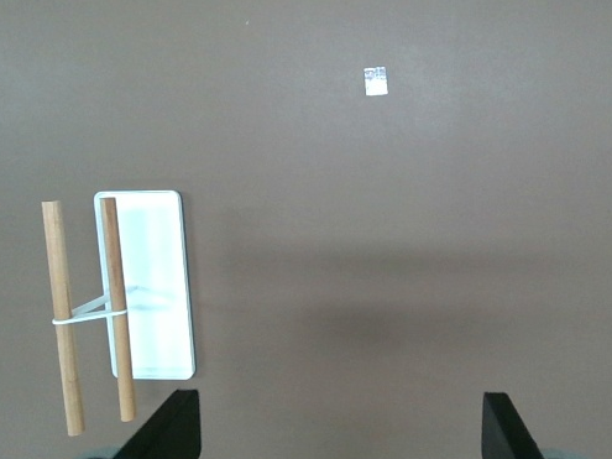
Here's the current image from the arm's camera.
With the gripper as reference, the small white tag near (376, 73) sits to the right.
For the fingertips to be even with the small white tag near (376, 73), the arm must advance 40 centimeters.
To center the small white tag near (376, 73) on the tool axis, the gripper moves 1 centimeter to the right and 19 centimeters up.
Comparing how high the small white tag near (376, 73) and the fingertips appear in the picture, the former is higher.
